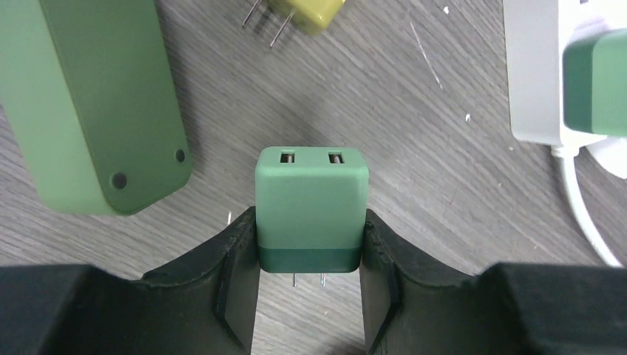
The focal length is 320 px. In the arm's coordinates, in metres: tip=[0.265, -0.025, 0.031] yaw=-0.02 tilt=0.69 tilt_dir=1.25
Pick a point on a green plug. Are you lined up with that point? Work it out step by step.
Green plug: at (310, 179)
Where the gripper would land if lowered vertically: (308, 217)
Error right in the picture ≈ -0.007 m
Error up in the picture ≈ 0.026 m
Picture right, in the arm's axes = (cos(yaw), sin(yaw)) = (cos(-0.02), sin(-0.02)) = (1.000, -0.020)
Picture up, in the arm's axes = (-sin(yaw), cos(yaw)) = (0.020, 1.000)
Move = error right × picture right + error up × picture up = -0.007 × (1.000, -0.020) + 0.026 × (0.020, 1.000) = (-0.006, 0.026) m
New position = tip + move = (0.265, -0.025) + (-0.006, 0.026) = (0.259, 0.001) m
Length of the move = √((-0.006)² + 0.026²) = 0.027 m
Lined up (within 0.02 m)? 0.027 ≥ 0.02, so no
